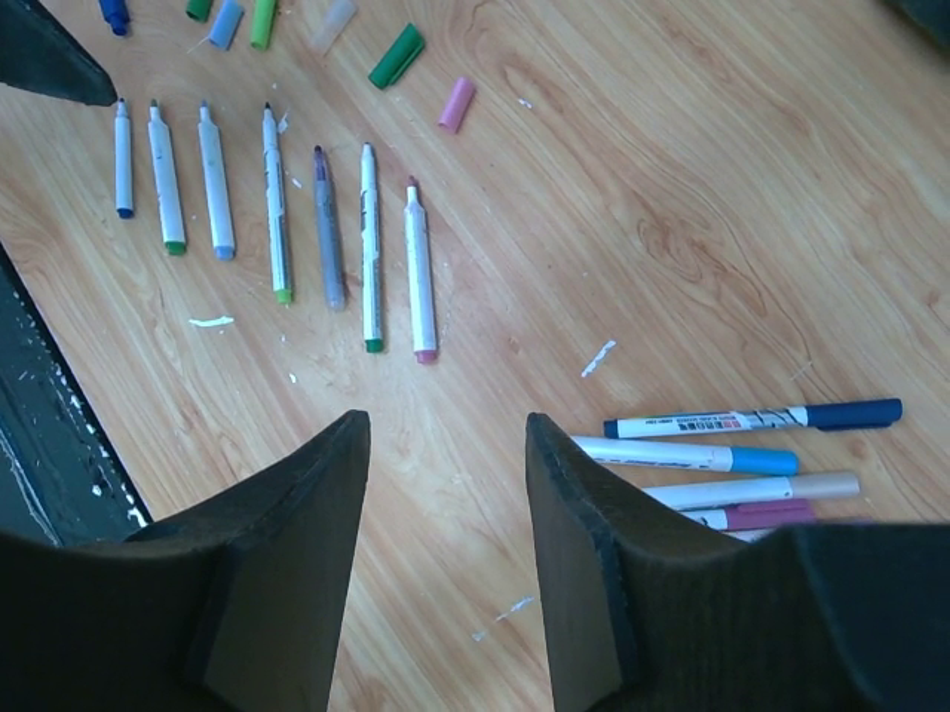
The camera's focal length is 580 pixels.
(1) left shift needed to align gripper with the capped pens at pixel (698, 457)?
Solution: No
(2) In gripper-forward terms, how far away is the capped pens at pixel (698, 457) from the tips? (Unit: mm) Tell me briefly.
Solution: I'd say 68 mm.
